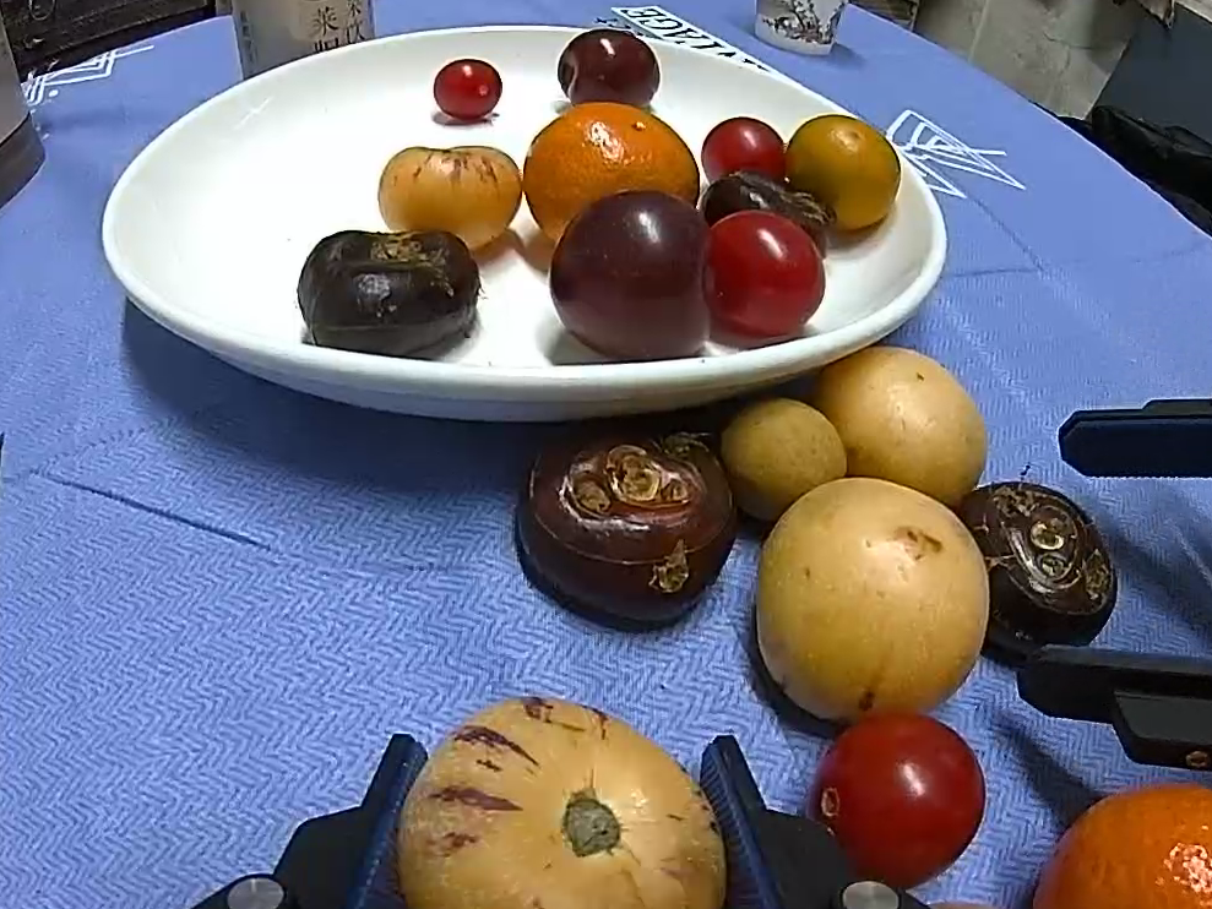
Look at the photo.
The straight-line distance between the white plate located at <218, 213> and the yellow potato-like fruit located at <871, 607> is nine inches.
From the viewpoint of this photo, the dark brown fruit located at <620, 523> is five inches away.
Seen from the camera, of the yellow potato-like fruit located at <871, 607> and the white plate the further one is the white plate.
